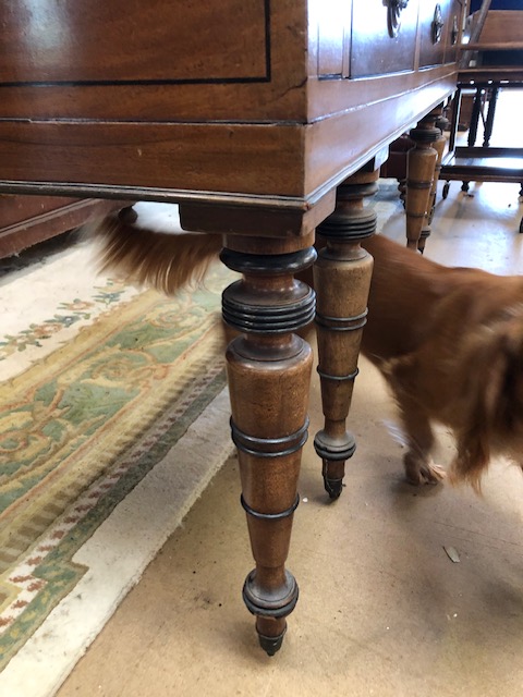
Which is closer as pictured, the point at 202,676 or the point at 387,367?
the point at 202,676

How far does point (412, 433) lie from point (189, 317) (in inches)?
33.2

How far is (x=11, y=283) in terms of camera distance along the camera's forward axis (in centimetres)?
184

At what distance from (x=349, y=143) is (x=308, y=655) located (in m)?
0.63

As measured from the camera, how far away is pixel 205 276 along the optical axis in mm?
815

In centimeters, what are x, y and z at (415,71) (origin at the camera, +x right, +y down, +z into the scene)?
(23, -41, 83)

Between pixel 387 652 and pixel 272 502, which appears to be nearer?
pixel 272 502

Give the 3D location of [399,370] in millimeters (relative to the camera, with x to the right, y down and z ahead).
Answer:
(221, 36, 892)

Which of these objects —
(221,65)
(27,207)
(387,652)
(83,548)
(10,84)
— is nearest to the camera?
(221,65)

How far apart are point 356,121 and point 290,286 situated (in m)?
0.16

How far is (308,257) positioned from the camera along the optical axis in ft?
1.64

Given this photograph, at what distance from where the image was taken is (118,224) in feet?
2.57

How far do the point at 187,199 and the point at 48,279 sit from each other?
1.62 metres

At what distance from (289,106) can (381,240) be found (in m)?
0.68

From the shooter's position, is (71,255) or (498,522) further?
(71,255)

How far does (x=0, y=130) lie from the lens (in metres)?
0.46

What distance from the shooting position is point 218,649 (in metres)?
0.73

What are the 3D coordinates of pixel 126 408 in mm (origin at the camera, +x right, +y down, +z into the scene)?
(-287, 129, 1188)

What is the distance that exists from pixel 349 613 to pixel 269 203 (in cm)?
62

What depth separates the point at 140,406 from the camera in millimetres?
1193

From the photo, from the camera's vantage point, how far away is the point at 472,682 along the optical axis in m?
0.69

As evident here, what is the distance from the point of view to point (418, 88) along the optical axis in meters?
0.88

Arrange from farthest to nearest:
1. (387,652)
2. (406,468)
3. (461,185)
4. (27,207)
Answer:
1. (461,185)
2. (27,207)
3. (406,468)
4. (387,652)
